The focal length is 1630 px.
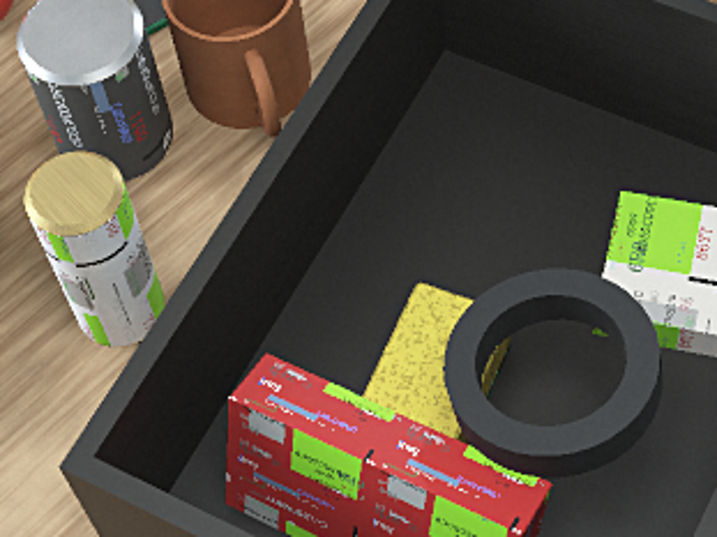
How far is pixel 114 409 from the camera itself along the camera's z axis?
806mm

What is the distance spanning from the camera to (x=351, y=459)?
2.660 ft

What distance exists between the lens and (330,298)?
96.3 cm

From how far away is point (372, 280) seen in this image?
96.8cm

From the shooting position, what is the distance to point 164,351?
824 millimetres

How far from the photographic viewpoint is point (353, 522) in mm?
841

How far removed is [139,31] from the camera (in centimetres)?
94.1
